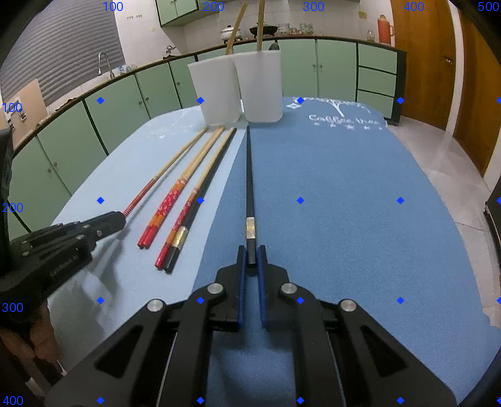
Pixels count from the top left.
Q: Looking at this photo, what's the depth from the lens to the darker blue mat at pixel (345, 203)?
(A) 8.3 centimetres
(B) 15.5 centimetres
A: (B)
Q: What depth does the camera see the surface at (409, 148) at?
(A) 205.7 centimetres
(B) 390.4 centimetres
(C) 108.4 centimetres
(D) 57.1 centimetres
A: (C)
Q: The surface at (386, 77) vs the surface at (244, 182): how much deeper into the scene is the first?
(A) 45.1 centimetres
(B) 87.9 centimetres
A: (B)
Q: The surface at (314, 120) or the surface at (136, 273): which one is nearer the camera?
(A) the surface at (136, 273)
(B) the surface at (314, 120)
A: (A)
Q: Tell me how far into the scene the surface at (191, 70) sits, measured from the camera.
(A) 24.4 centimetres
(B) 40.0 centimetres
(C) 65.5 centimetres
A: (A)
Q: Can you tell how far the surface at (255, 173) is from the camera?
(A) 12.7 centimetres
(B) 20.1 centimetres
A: (B)
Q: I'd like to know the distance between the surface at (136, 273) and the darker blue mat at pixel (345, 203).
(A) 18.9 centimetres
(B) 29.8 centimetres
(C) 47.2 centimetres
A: (A)
